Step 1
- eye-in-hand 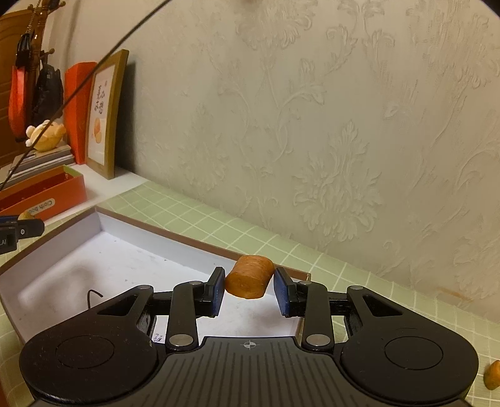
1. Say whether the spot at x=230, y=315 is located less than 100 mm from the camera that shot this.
No.
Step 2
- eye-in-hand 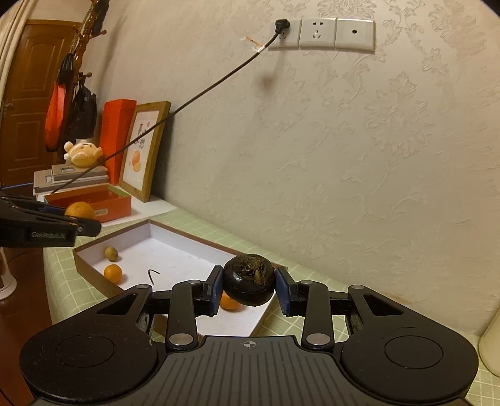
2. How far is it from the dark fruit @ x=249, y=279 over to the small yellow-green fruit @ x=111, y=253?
About 369 mm.
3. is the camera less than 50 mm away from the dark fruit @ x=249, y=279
No.
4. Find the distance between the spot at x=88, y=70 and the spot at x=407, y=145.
About 2239 mm.
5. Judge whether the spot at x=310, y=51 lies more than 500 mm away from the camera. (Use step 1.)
No.
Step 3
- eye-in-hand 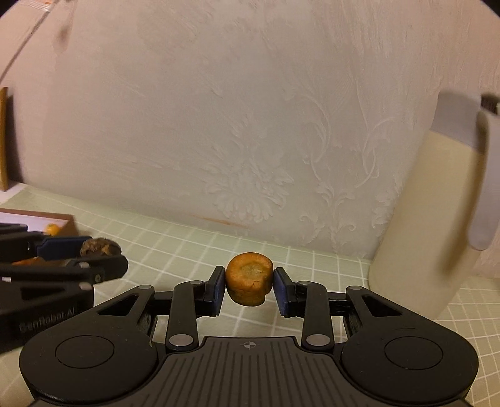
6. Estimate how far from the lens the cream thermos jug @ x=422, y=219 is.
About 191 mm.
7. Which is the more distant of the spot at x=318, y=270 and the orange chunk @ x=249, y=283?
The spot at x=318, y=270.
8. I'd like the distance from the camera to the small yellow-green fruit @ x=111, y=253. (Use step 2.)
About 384 mm.
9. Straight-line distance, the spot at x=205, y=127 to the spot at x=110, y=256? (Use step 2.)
About 443 mm.
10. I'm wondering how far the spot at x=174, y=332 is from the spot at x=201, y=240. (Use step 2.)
About 410 mm.
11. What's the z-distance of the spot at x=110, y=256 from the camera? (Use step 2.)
About 384 mm.
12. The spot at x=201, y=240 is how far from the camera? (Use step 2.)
About 462 mm.
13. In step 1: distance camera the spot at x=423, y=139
About 216 mm.
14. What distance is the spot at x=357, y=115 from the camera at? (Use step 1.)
About 256 mm.
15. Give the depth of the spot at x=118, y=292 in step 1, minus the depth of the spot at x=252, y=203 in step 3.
-134 mm.
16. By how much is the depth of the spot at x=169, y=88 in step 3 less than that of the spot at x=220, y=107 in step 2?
297 mm.
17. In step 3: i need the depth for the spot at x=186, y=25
About 247 mm.
